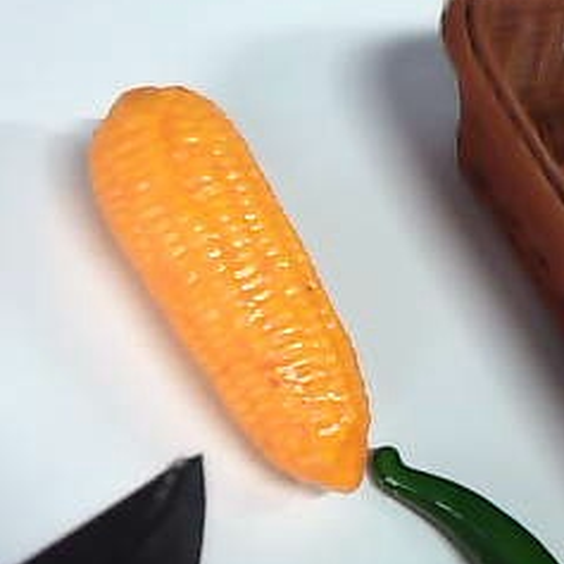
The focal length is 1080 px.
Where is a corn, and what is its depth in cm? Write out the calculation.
Location: (191, 210)
Opposite edges: (125, 93), (350, 488)
Apparent size = √((350 − 125)² + (488 − 93)²) = 455 px
Actual size ≈ 13.5 cm
Depth = focal length × actual size / apparent size = 1080 × 13.5 / 455 = 32.0 cm
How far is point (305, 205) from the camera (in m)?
0.39
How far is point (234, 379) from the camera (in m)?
0.30
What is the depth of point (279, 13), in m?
0.44
